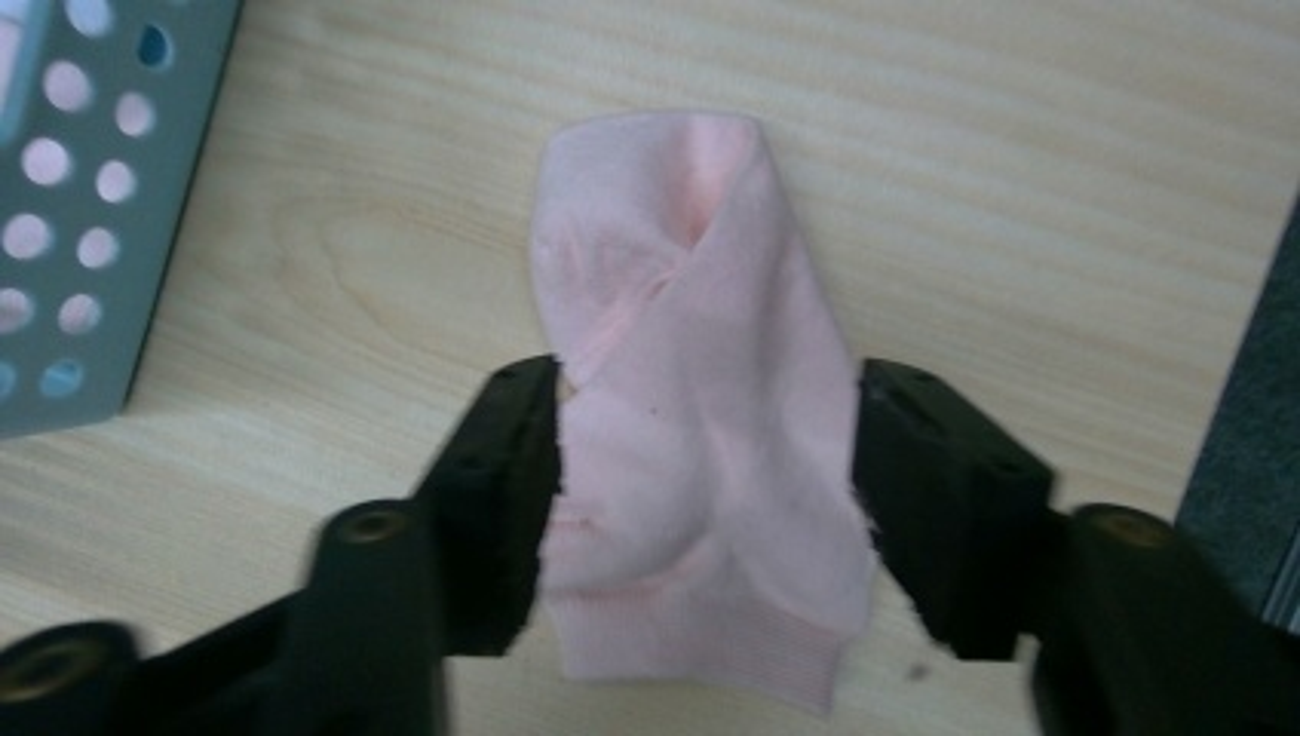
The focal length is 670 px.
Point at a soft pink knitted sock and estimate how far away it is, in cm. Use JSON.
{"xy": [709, 562], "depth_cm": 15.9}
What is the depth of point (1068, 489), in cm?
15.4
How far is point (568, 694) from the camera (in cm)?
16.3
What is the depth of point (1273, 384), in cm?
67.5
